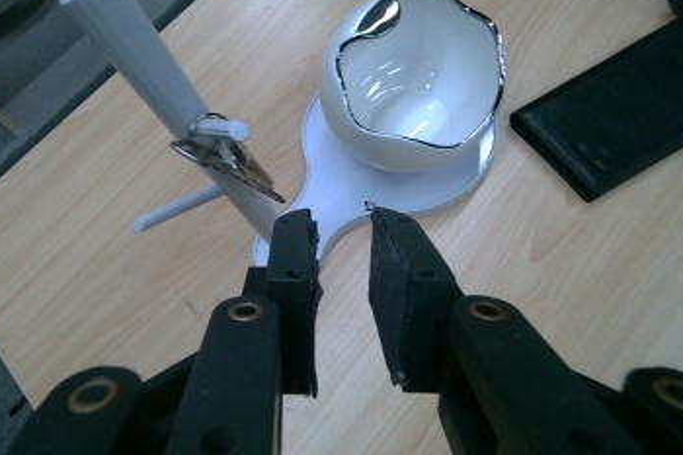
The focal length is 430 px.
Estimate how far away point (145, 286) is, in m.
0.373
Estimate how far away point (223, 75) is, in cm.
45.6
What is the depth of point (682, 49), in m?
0.345
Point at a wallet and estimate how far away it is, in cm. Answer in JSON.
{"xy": [621, 116], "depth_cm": 33.3}
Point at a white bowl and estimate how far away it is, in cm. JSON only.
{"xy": [414, 61], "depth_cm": 36.3}
